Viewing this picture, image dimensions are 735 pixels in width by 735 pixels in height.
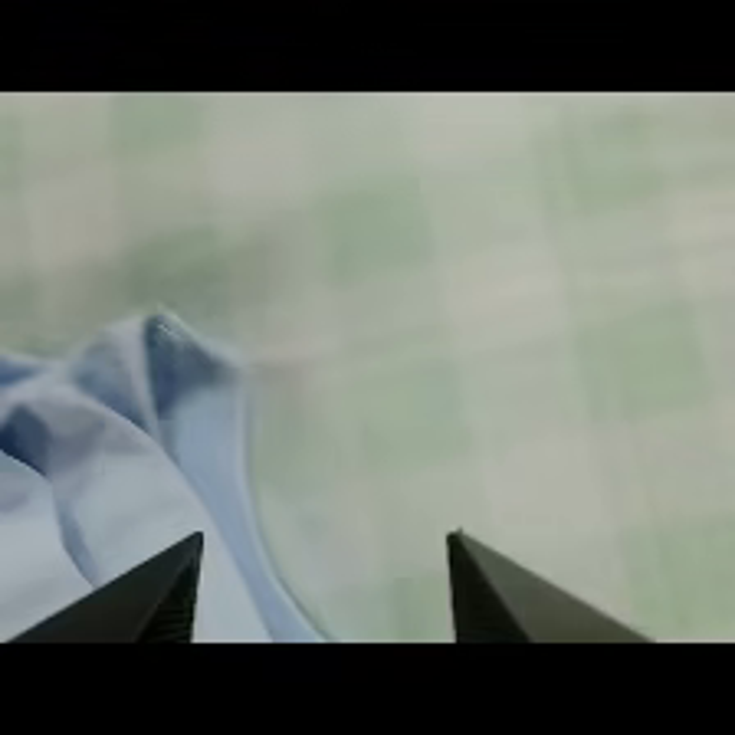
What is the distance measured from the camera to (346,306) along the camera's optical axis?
277mm

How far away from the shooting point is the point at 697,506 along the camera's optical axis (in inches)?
9.56

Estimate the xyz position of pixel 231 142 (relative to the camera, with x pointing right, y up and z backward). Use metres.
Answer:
(-0.034, 0.105, -0.296)

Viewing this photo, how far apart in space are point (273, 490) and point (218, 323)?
0.221 ft

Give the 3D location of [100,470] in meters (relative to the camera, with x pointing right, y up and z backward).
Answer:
(-0.085, -0.024, -0.291)

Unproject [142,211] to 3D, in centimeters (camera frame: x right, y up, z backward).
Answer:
(-7.0, 7.9, -30.0)

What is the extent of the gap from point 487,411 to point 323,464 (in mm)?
61

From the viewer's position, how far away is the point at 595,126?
0.267 meters

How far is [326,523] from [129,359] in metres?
0.101

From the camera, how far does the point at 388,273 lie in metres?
0.275

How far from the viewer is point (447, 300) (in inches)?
10.61

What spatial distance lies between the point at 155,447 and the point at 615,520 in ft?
0.545

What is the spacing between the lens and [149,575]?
16.1cm

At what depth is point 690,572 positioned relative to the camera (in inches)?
9.46

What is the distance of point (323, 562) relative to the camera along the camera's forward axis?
0.268 metres

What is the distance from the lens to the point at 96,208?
30.4cm

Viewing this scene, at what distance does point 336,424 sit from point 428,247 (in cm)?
7.3

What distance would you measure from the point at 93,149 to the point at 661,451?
245mm
